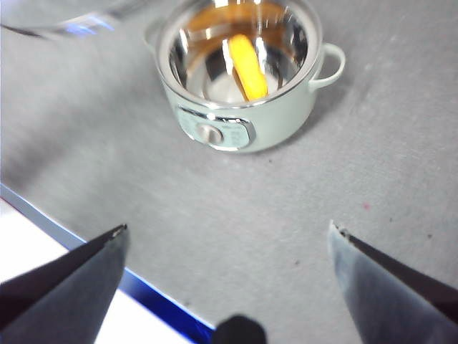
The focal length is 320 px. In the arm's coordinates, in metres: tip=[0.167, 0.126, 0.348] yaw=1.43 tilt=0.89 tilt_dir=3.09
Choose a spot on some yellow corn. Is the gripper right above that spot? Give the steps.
Yellow corn: at (242, 51)
Spot straight below the gripper: (257, 315)
Error right in the picture ≈ -0.012 m
Error up in the picture ≈ 0.365 m
Picture right, in the arm's axes = (cos(yaw), sin(yaw)) = (cos(1.43), sin(1.43)) = (0.140, 0.990)
Picture up, in the arm's axes = (-sin(yaw), cos(yaw)) = (-0.990, 0.140)
Move = error right * picture right + error up * picture up = -0.012 * (0.140, 0.990) + 0.365 * (-0.990, 0.140) = (-0.363, 0.039) m
Goal = tip + move = (0.167, 0.126) + (-0.363, 0.039) = (-0.196, 0.165) m
Distance to move = sqrt((-0.363)^2 + 0.039^2) = 0.365 m
Lined up (within 0.02 m)? 0.365 >= 0.02, so no
